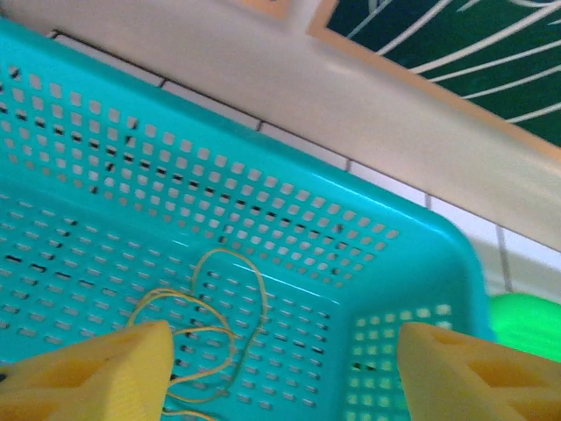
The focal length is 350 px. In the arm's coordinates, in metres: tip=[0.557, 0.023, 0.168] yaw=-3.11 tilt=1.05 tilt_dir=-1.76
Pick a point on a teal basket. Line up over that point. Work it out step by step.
Teal basket: at (127, 180)
Spot straight below the gripper: (195, 385)
Error right in the picture ≈ -0.065 m
Error up in the picture ≈ 0.116 m
Picture right, in the arm's axes = (cos(yaw), sin(yaw)) = (cos(-3.11), sin(-3.11)) = (-1.000, -0.032)
Picture up, in the arm's axes = (-sin(yaw), cos(yaw)) = (0.032, -1.000)
Move = error right · picture right + error up · picture up = -0.065 · (-1.000, -0.032) + 0.116 · (0.032, -1.000) = (0.069, -0.114) m
New position = tip + move = (0.557, 0.023) + (0.069, -0.114) = (0.626, -0.091) m
Length of the move = √(0.069² + (-0.114)²) = 0.133 m
Lined up before moving (within 0.02 m)? 0.133 ≥ 0.02, so no
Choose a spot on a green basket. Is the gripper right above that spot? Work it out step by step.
Green basket: at (524, 319)
Spot straight below the gripper: (195, 385)
Error right in the picture ≈ 0.188 m
Error up in the picture ≈ 0.037 m
Picture right, in the arm's axes = (cos(yaw), sin(yaw)) = (cos(-3.11), sin(-3.11)) = (-1.000, -0.032)
Picture up, in the arm's axes = (-sin(yaw), cos(yaw)) = (0.032, -1.000)
Move = error right · picture right + error up · picture up = 0.188 · (-1.000, -0.032) + 0.037 · (0.032, -1.000) = (-0.187, -0.043) m
New position = tip + move = (0.557, 0.023) + (-0.187, -0.043) = (0.370, -0.020) m
Length of the move = √((-0.187)² + (-0.043)²) = 0.192 m
Lined up (within 0.02 m)? 0.192 ≥ 0.02, so no
